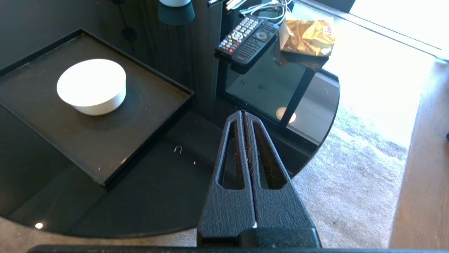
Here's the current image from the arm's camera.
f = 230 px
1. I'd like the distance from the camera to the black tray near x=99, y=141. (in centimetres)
Roughly 41.1 centimetres from the viewpoint.
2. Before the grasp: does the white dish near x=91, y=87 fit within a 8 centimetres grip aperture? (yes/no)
no
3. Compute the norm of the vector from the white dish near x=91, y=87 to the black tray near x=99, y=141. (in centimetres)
Around 10.6 centimetres, point to point.
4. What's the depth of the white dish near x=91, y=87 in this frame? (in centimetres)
Maybe 42.8 centimetres.
